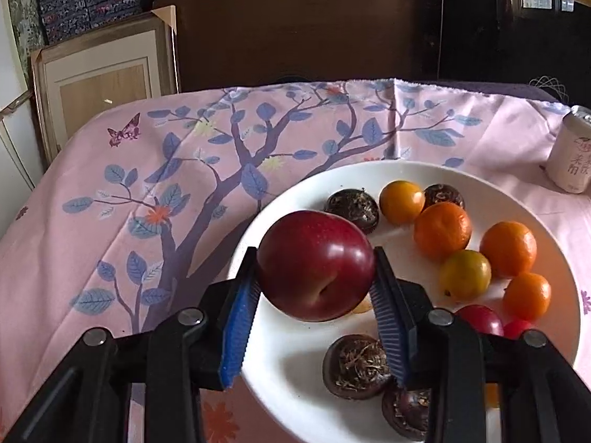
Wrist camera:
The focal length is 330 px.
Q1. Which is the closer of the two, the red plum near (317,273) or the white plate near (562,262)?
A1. The red plum

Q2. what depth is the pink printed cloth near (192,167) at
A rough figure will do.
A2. ~14 inches

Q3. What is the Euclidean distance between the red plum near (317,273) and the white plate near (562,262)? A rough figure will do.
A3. ~9 inches

